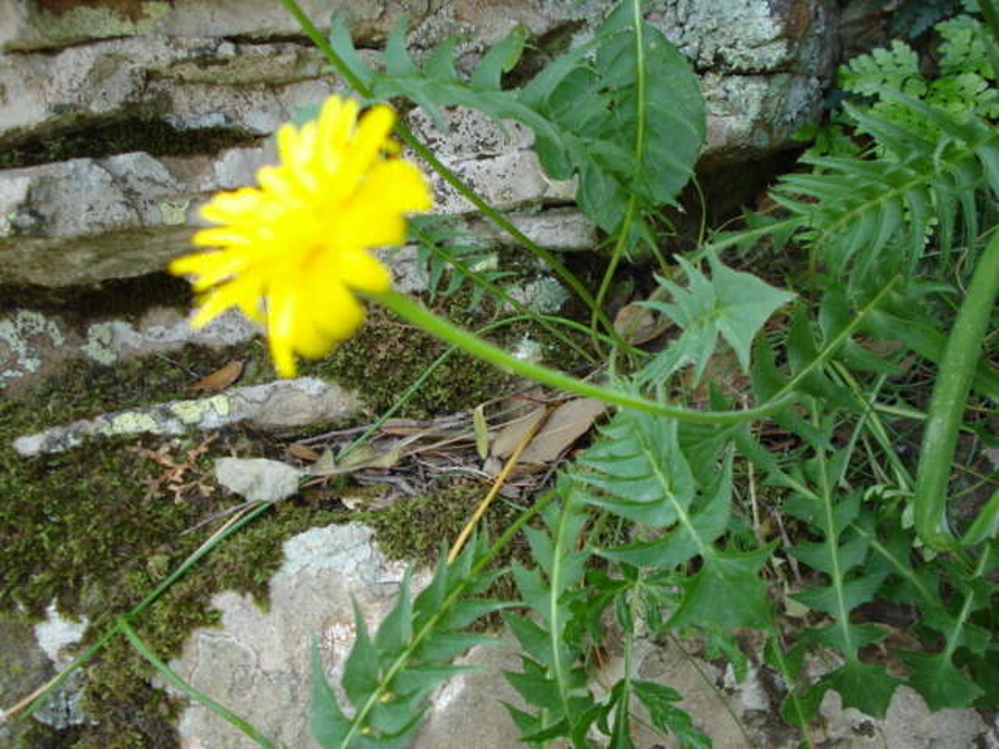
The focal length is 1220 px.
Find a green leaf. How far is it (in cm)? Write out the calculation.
Pixel: (726, 593)
Endpoints: (667, 624), (773, 548)
Size in pixels = sqrt((773 - 667)^2 + (624 - 548)^2) = 130 px
True size ≈ 2.7 cm
Distance from the camera = focal length * true size / size in pixels = 1220 * 2.7 / 130 = 25.3 cm
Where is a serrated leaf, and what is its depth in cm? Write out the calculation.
Pixel: (712, 317)
Endpoints: (640, 373), (764, 281)
Size in pixels = sqrt((764 - 640)^2 + (373 - 281)^2) = 154 px
True size ≈ 3.2 cm
Distance from the camera = focal length * true size / size in pixels = 1220 * 3.2 / 154 = 25.4 cm
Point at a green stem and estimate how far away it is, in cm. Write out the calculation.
Pixel: (559, 378)
Endpoints: (372, 297), (784, 406)
Size in pixels = sqrt((784 - 372)^2 + (406 - 297)^2) = 426 px
True size ≈ 7.0 cm
Distance from the camera = focal length * true size / size in pixels = 1220 * 7.0 / 426 = 20.0 cm
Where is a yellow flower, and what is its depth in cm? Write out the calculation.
Pixel: (308, 231)
Endpoints: (202, 325), (392, 113)
Size in pixels = sqrt((392 - 202)^2 + (325 - 113)^2) = 285 px
True size ≈ 4.6 cm
Distance from the camera = focal length * true size / size in pixels = 1220 * 4.6 / 285 = 19.7 cm
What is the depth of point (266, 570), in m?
0.341
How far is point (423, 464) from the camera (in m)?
0.371
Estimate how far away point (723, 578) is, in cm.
24.8
